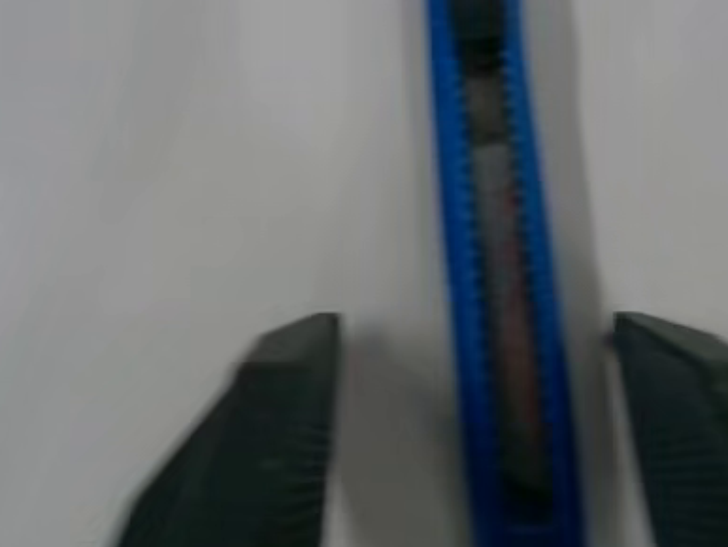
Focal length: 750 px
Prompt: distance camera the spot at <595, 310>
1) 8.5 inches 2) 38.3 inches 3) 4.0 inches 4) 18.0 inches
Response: 3

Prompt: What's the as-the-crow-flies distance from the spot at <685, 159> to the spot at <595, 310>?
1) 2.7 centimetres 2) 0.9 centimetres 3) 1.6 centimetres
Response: 1

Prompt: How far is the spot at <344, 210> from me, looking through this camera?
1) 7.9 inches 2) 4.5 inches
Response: 2

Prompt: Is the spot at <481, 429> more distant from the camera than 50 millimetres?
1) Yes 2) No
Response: 1

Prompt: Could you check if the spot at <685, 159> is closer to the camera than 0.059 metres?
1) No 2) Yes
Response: 1

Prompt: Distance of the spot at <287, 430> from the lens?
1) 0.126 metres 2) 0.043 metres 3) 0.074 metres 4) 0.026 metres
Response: 3

